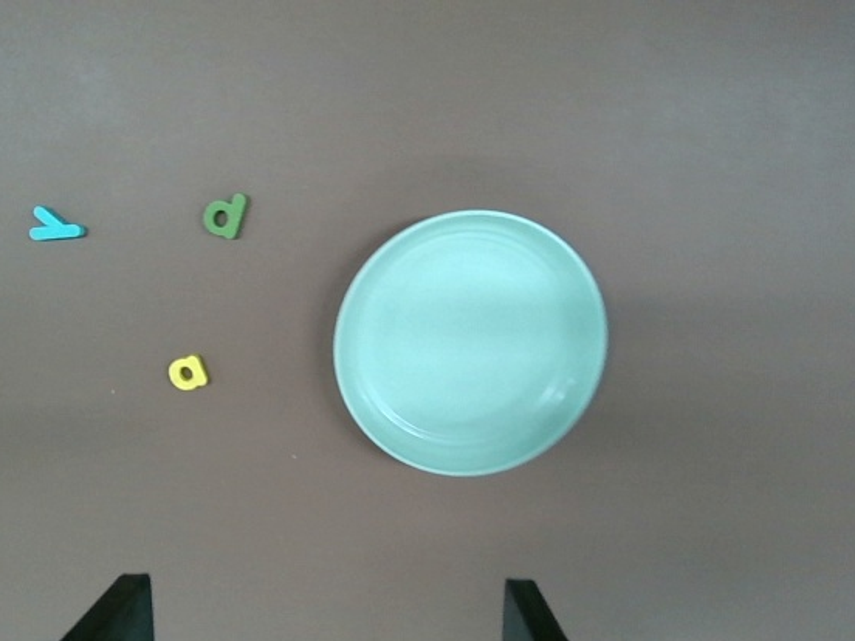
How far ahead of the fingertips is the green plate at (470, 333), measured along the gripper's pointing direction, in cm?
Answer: Approximately 29.7 cm.
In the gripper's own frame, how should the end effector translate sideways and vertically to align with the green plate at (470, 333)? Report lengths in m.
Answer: You'd move 0.087 m right and 0.056 m up.
